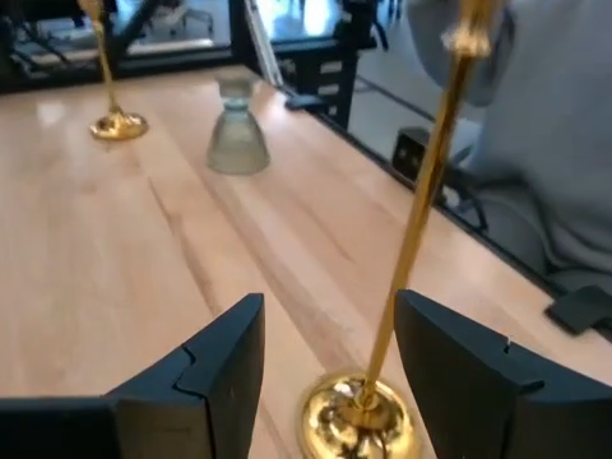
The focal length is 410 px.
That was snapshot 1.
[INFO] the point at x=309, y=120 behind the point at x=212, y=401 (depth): 48.2cm
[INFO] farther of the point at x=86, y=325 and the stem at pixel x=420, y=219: the point at x=86, y=325
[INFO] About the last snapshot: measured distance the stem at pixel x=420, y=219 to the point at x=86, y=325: 23.6cm
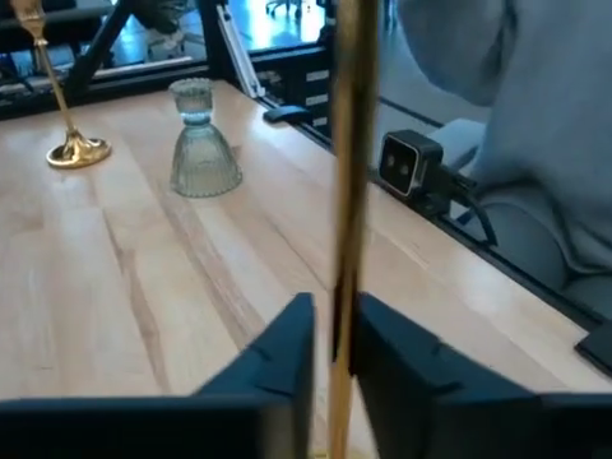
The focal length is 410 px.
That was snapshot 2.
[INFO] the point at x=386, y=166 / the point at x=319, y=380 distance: 20.5cm
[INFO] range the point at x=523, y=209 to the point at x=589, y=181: 10.1cm
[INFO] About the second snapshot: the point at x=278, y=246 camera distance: 31.3cm
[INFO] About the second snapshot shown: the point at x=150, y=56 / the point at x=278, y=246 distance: 52.9cm
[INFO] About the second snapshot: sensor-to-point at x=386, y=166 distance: 36.0cm
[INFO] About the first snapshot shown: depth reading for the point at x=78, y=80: 59.3cm
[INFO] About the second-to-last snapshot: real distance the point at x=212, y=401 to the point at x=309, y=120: 51.1cm
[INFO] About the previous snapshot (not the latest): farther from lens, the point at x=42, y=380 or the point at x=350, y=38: the point at x=350, y=38
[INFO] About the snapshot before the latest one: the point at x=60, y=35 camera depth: 65.1cm
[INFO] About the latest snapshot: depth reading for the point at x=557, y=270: 62.5cm
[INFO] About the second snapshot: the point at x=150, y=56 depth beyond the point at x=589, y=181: 10.8cm
